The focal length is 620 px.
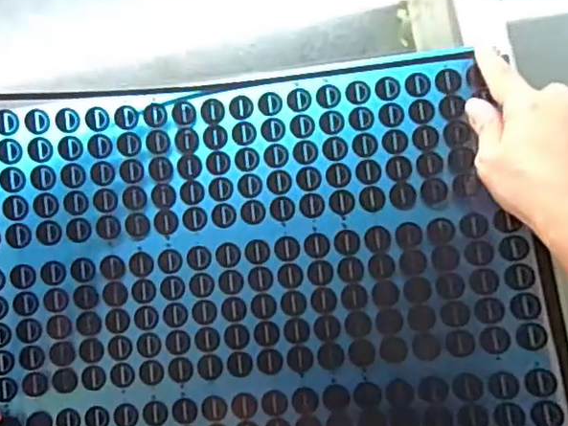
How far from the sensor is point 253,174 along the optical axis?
0.468 metres

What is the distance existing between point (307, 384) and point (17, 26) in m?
0.359

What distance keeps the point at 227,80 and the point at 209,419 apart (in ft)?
0.837

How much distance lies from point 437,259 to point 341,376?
10.6 cm

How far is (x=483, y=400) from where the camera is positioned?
0.429 metres

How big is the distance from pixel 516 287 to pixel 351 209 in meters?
0.121

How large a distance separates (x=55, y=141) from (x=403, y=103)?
0.257 meters

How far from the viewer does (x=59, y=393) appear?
0.432m

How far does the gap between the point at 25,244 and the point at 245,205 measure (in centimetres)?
16.3

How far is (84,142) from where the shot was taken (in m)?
0.445

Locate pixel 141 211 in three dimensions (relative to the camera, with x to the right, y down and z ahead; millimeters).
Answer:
(-107, -1, 456)

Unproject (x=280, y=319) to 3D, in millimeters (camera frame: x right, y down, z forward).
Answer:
(-4, 78, 451)

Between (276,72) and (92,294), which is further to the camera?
(276,72)

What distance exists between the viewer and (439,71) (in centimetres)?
49.0

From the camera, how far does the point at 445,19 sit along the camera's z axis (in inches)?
19.90

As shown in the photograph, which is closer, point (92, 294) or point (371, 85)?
point (92, 294)

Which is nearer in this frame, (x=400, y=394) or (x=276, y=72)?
(x=400, y=394)

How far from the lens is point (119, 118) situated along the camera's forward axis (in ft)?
1.492

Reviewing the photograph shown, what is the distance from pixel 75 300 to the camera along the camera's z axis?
43.8 cm

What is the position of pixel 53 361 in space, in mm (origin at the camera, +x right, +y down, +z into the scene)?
(-170, 109, 432)

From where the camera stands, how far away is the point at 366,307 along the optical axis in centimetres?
45.6
